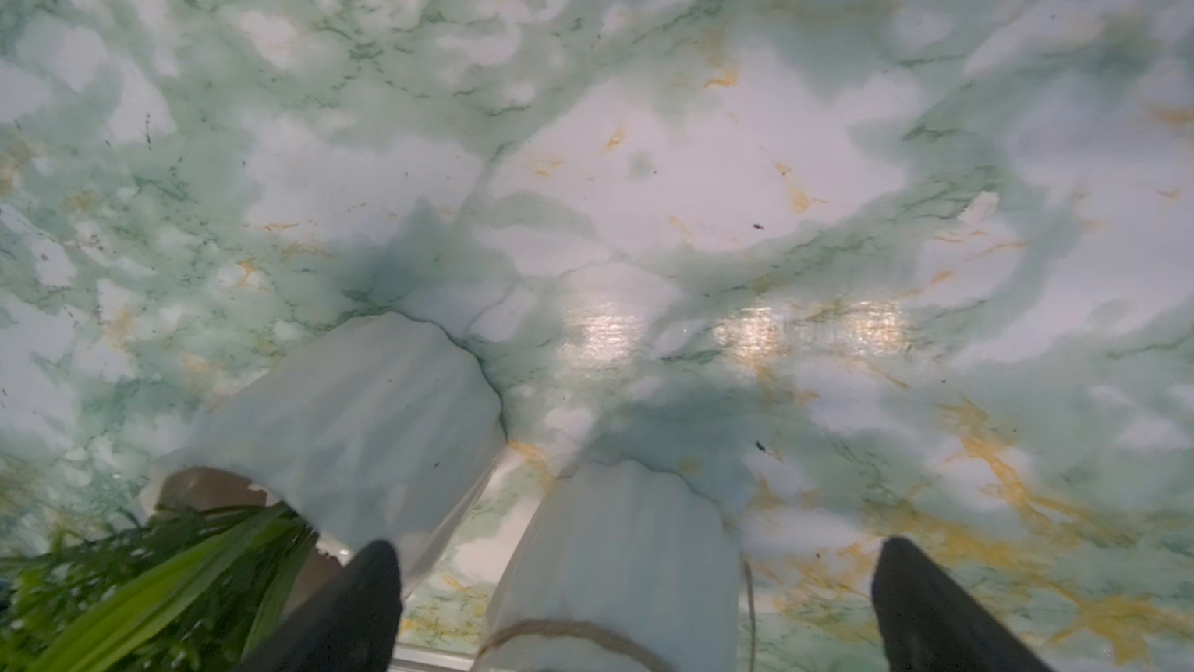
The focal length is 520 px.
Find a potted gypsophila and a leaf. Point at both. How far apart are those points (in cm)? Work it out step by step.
Potted gypsophila: at (612, 615), depth: about 16.0 cm
Leaf: at (129, 618), depth: about 12.5 cm
Gap across the image: about 11.7 cm
Depth gap = 16.0 - 12.5 = 3.5 cm
Total distance = sqrt(gap across the image^2 + depth gap^2) = sqrt(11.7^2 + 3.5^2) = 12.2 cm
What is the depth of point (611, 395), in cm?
20.4
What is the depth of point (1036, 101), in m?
0.142
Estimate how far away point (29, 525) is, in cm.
33.0
